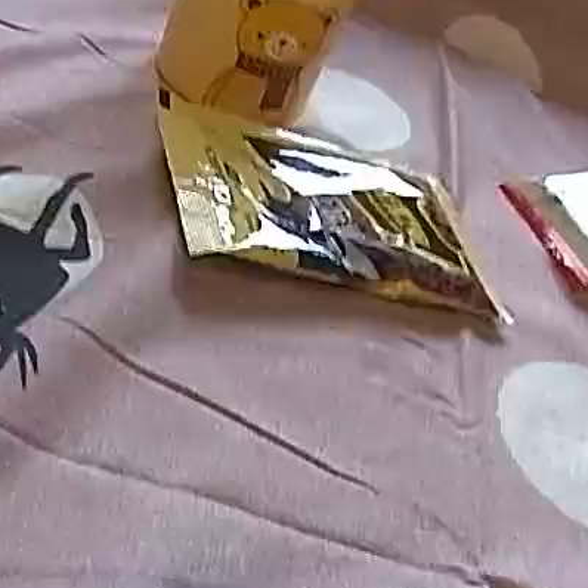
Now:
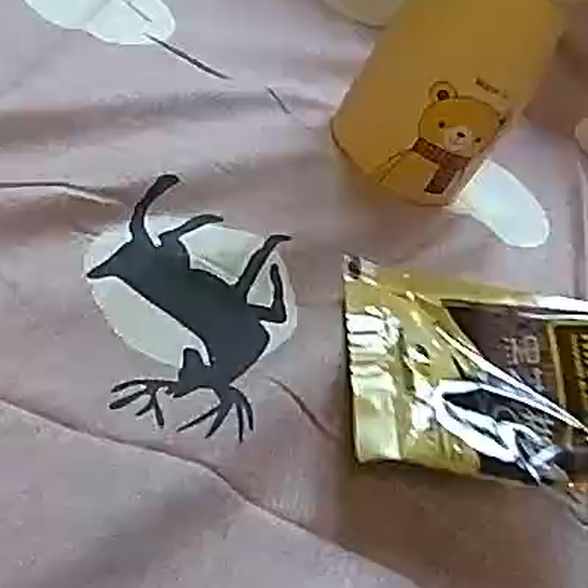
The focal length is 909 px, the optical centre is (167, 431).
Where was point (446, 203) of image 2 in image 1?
[288, 118]
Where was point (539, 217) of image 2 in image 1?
[399, 119]
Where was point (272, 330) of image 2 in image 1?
[72, 269]
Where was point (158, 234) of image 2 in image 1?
out of view
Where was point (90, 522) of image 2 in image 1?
out of view
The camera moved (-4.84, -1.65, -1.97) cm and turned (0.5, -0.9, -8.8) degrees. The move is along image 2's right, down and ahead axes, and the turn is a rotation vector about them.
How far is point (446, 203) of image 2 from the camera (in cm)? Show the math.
Same point in image 1: (288, 118)
Lens distortion: too large to triangulate
Depth ≈ 37.6 cm
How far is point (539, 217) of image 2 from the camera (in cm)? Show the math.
Same point in image 1: (399, 119)
Lens distortion: too large to triangulate
Depth ≈ 40.5 cm
